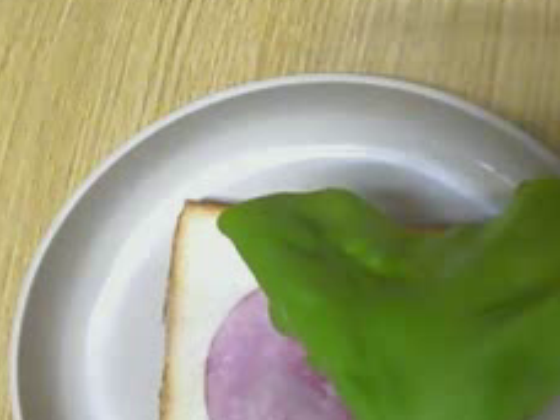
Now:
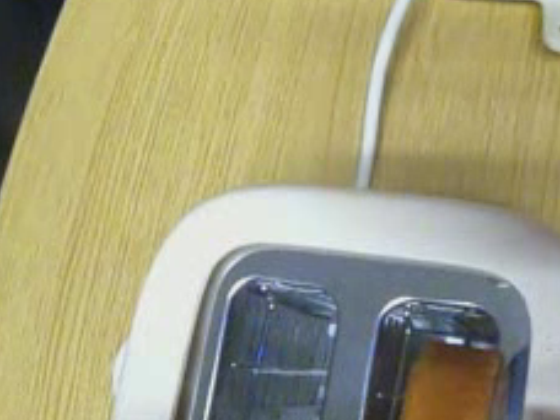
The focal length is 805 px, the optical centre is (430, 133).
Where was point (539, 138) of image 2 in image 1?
out of view
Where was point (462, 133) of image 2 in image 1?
out of view
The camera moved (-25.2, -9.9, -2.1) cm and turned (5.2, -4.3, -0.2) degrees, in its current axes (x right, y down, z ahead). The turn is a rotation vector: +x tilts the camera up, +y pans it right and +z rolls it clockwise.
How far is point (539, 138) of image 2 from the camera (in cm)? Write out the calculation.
In image 1: out of view, so can't triangulate
Depth: about 37.4 cm
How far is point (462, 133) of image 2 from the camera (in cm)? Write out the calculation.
In image 1: out of view, so can't triangulate
Depth: about 38.0 cm
